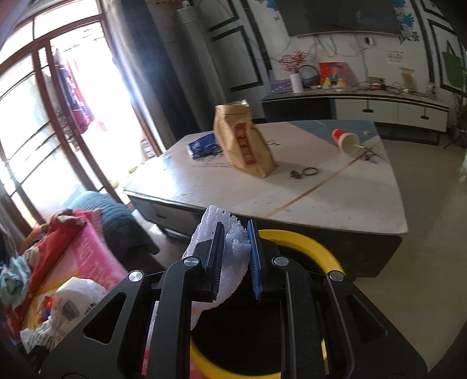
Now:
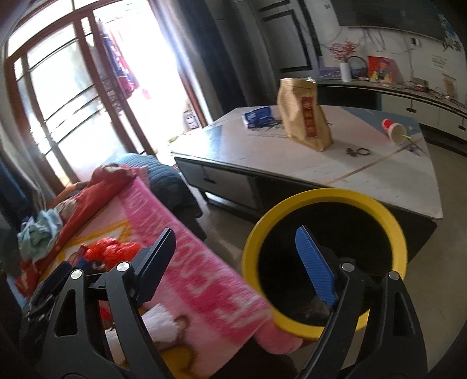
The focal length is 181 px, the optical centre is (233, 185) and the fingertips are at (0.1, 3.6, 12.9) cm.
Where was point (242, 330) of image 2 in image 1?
out of view
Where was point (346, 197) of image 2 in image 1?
[277, 239]
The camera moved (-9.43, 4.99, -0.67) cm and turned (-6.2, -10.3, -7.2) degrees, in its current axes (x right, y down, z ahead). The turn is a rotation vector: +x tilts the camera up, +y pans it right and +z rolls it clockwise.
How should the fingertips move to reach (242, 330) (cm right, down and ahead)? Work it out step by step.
Same point in image 1: out of view, so can't triangulate
Depth by eye ~ 14.7 cm
Right of the camera ~ 1.0 cm
Down from the camera ~ 15.6 cm
Offset = (right, down, depth) - fingertips = (1.0, 15.6, 14.7) - (0.1, 3.6, 12.9) = (0.9, 12.0, 1.8) cm
Between the fingers? no
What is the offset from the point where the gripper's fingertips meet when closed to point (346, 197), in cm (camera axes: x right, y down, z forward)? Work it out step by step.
Same point in image 1: (277, 239)
Lens distortion: too large to triangulate
Depth by eye ~ 29.2 cm
Right of the camera ~ 21.3 cm
Down from the camera ~ 2.3 cm
Offset = (right, down, depth) - fingertips = (21.3, 2.3, 29.2) - (0.1, 3.6, 12.9) = (21.2, -1.3, 16.3) cm
Between the fingers? no
